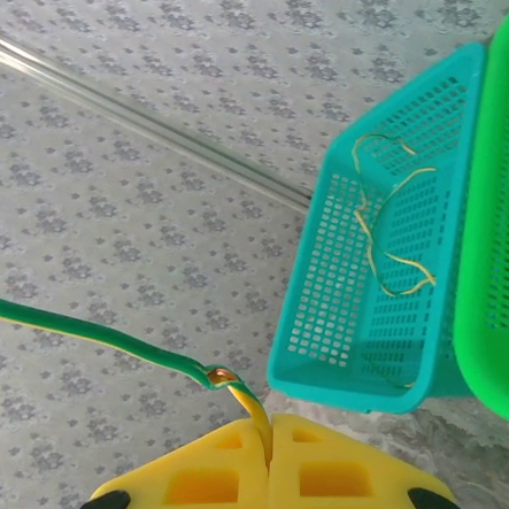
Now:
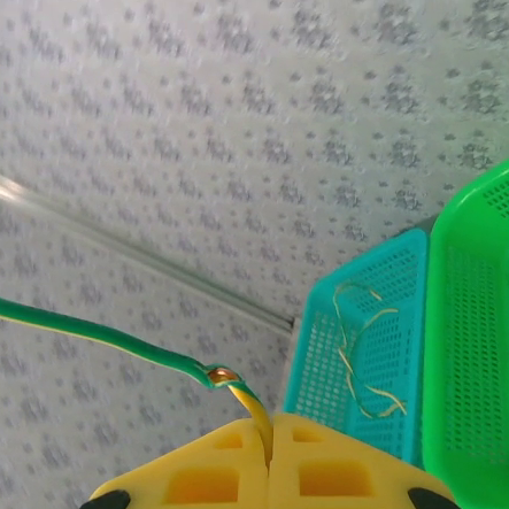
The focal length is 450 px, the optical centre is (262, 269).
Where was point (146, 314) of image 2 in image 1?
[143, 185]
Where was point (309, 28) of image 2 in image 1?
out of view
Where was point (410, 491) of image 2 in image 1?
on the gripper
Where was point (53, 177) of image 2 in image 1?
[14, 12]
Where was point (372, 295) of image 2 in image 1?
[404, 150]
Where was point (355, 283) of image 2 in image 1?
[383, 134]
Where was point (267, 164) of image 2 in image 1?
out of view
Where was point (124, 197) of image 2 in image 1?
[101, 35]
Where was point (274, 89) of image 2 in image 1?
out of view
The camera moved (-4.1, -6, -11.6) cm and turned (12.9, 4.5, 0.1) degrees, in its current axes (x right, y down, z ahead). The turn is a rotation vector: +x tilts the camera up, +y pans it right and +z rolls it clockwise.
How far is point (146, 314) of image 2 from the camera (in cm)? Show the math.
Match in image 1: (143, 185)
Lens distortion: small
Corrected for the turn = (143, 185) rotated by (-12.9, -4.5, -0.1) degrees = (106, 287)
Shift in x = 106 − 146 = -40 px
Pixels from centre = 106 − 262 = -156 px
Depth = (focal length × move right − pixels from centre × move ahead) / shift = (450 × (-4.1) − (-156) × (-11.6)) / (-40) = (-1845 − 1809.6) / (-40) = -3654.6 / (-40) = 91.4 cm
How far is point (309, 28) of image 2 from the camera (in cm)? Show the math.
Match in image 1: out of view, so can't triangulate
Depth by eye ≈ 47.6 cm
